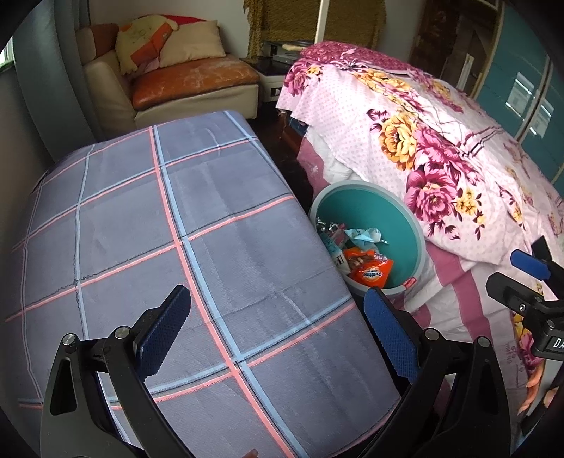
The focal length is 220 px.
Between the point at (233, 285) and the point at (383, 260), the lens is nearest to the point at (233, 285).
The point at (253, 50) sits 1.14 m from the camera.
The camera is separated from the point at (419, 148) by 0.34 m.
The camera depth at the point at (275, 55) is 1.32 m.
The distance from the point at (408, 105) to the point at (383, 260) is 0.40 m.
In camera coordinates, the point at (239, 84) has a depth of 0.88 m.
The point at (408, 105) lies at roughly 0.41 m from the camera.
